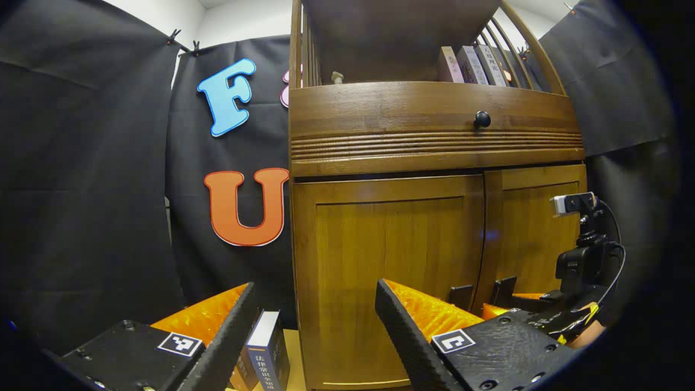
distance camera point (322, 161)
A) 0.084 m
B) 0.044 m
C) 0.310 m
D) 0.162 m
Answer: C) 0.310 m
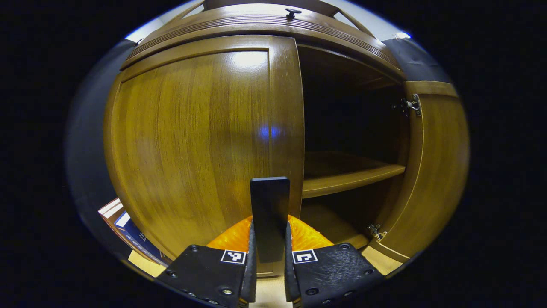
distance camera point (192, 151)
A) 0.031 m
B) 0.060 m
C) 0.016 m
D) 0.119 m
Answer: D) 0.119 m
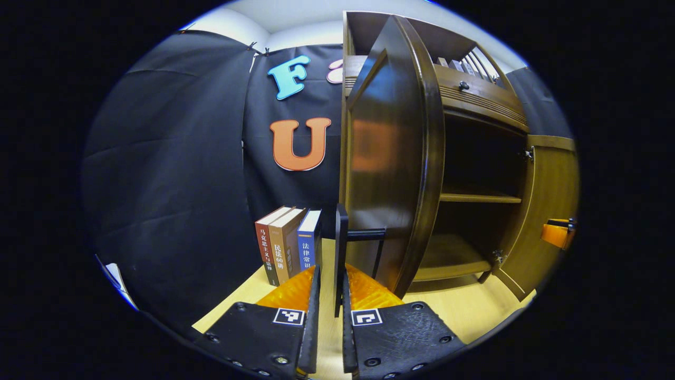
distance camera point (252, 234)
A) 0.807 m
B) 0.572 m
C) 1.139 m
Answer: A) 0.807 m
